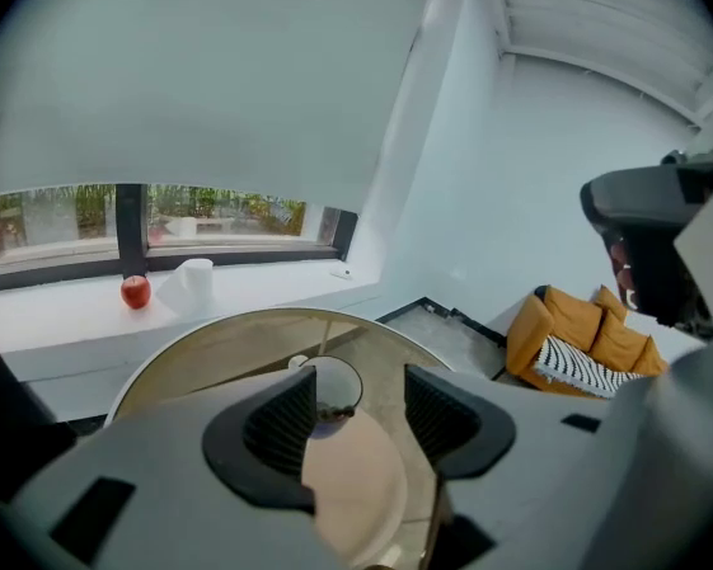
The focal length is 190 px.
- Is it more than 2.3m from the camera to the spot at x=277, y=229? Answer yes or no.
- No.
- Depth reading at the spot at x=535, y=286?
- Roughly 1.196m.
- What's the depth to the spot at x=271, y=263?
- Roughly 0.773m.
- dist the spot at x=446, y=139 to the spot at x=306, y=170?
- Roughly 0.735m.
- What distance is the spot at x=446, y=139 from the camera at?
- Roughly 0.762m.
